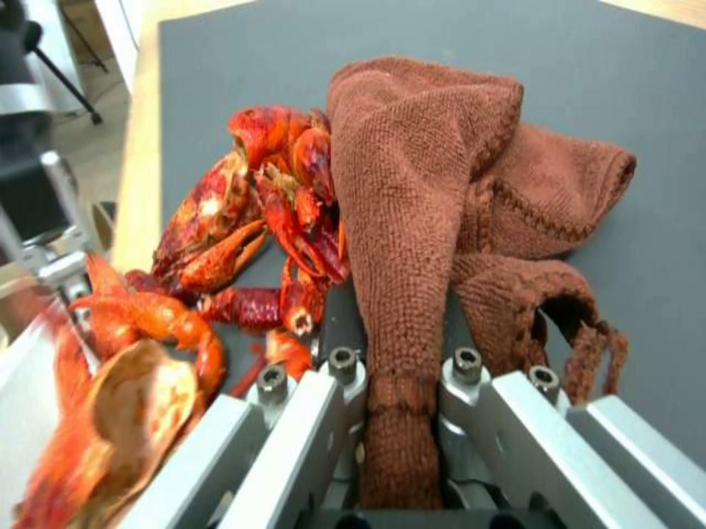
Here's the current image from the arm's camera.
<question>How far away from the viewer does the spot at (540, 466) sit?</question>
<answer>about 65 mm</answer>
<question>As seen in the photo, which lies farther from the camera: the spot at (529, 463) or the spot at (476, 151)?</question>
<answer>the spot at (476, 151)</answer>
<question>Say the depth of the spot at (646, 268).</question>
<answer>about 143 mm</answer>
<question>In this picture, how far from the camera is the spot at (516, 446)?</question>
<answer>about 70 mm</answer>
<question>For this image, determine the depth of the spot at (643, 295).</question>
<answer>about 137 mm</answer>
